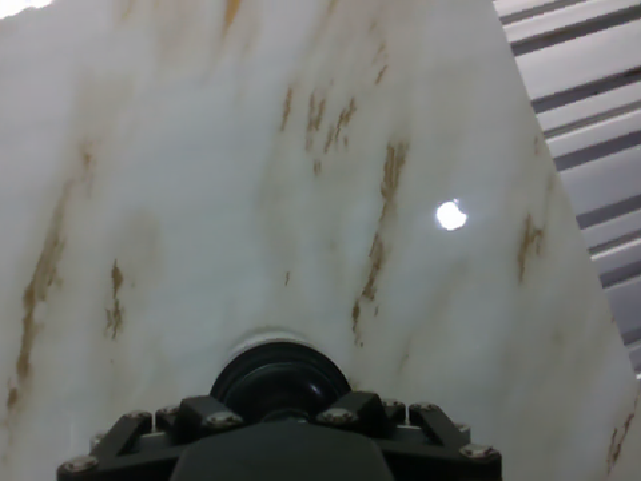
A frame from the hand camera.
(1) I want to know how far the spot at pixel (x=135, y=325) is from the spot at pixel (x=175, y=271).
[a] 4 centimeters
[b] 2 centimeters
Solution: [a]
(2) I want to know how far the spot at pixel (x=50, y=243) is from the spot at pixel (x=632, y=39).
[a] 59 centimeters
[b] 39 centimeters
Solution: [b]
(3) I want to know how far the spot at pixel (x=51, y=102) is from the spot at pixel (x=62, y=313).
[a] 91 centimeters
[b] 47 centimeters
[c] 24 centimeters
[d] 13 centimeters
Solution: [d]
